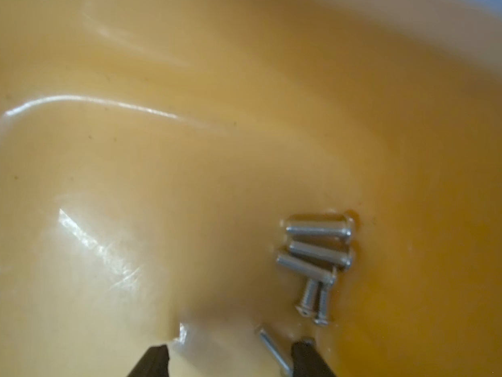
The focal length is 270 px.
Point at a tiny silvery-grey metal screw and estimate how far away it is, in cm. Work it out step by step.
Position in the image: (341, 258)
Edge pixels: (288, 250), (353, 260)
Span in pixels = sqrt((353 - 288)^2 + (260 - 250)^2) = 66 px
Actual span: about 2.5 cm
Distance = focal length * actual span / span in pixels = 270 * 2.5 / 66 = 10.2 cm
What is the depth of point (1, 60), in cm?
8.2
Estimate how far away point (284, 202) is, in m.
0.10
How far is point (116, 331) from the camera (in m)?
0.11
